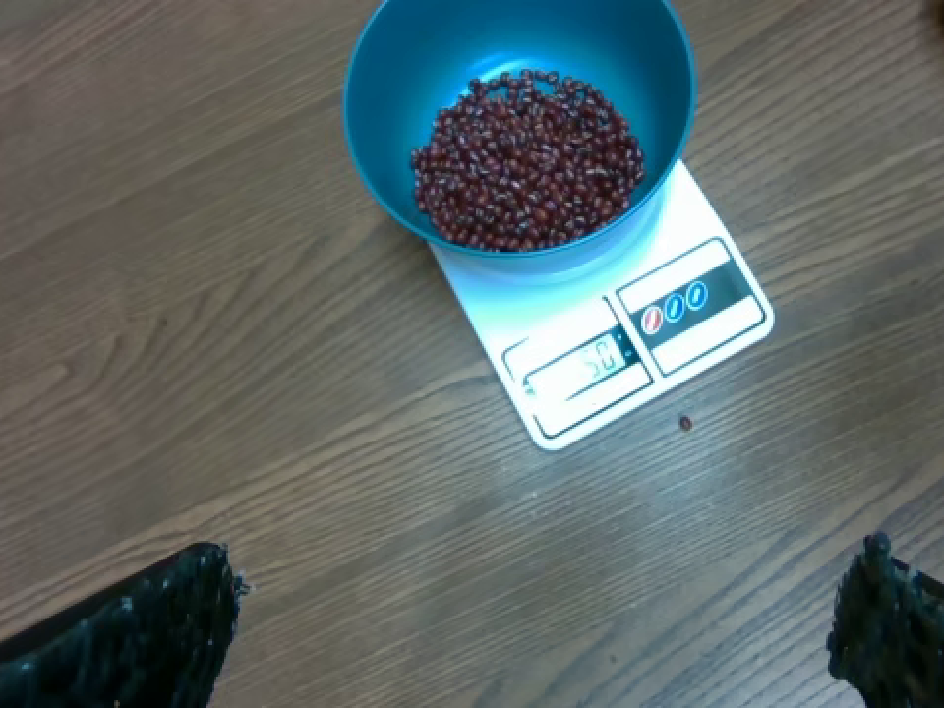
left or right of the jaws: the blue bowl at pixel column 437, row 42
left
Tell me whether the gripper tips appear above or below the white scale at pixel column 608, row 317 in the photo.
below
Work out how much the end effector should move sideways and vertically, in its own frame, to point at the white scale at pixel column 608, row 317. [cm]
right: 3.4 cm, down: 6.6 cm
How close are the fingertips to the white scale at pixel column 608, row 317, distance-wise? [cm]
27.2 cm
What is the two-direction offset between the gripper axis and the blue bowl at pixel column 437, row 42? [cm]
left: 6.1 cm, up: 7.3 cm
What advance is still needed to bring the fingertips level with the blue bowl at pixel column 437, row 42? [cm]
31.9 cm
